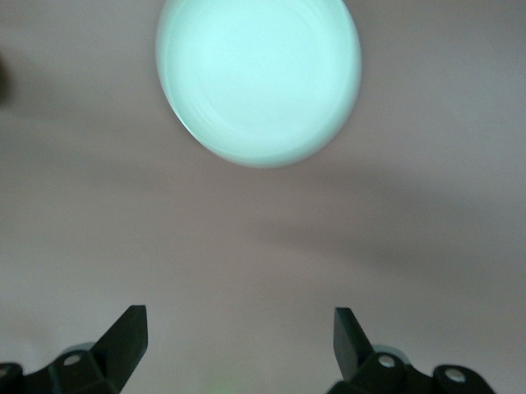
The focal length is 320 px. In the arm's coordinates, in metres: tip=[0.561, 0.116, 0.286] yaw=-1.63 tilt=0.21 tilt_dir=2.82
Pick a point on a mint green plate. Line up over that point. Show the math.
Mint green plate: at (258, 79)
Going straight down, the gripper lands at: (265, 178)
Offset right in the image ~ -0.007 m
Offset up in the image ~ 0.125 m
Image right, in the arm's axes = (cos(yaw), sin(yaw)) = (cos(-1.63), sin(-1.63)) = (-0.059, -0.998)
Image up, in the arm's axes = (-sin(yaw), cos(yaw)) = (0.998, -0.059)
Move = offset right * image right + offset up * image up = -0.007 * (-0.059, -0.998) + 0.125 * (0.998, -0.059) = (0.125, 0.000) m
Target = tip + move = (0.561, 0.116) + (0.125, 0.000) = (0.686, 0.116) m
Distance to move = sqrt(0.125**2 + 0.000**2) = 0.125 m
Lined up already (within 0.02 m)? 0.125 >= 0.02, so no
